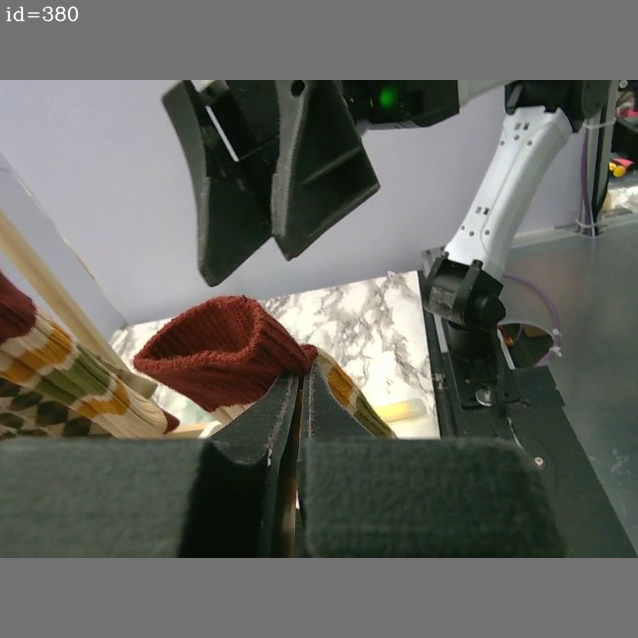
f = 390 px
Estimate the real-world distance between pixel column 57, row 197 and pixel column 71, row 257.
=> 5.3 inches
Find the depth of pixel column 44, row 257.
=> 32.0 inches
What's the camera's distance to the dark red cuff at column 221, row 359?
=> 4.9 inches
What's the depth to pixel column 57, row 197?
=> 31.7 inches
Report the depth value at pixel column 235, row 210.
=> 9.0 inches
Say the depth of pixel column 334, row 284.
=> 34.5 inches
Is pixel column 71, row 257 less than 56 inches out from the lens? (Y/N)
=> Y
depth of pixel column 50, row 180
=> 30.9 inches
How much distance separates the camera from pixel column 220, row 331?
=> 5.7 inches
